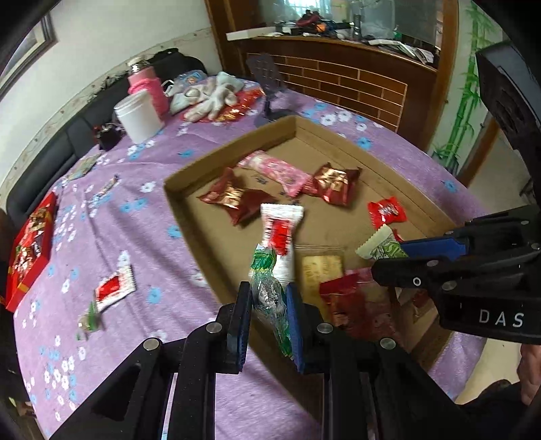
is there a shallow cardboard tray here
yep
depth from camera for the point at [358, 295]
Round it. Tell me briefly.
About 14 centimetres from the camera.
What's the straight distance from the point at [277, 355] over to the point at [153, 76]? Round it. Tell me briefly.
Straight line: 60 centimetres.
Give a pixel on the purple flowered tablecloth, and its distance along the optical axis in centimeters.
[135, 244], 22 centimetres
Find a green twist-wrapped candy and give the pixel.
[271, 298]
Please estimate how far the red-and-white packet at pixel [115, 288] lies from the point at [234, 235]. Round it. Answer in a sentence.
It comes to 16 centimetres.
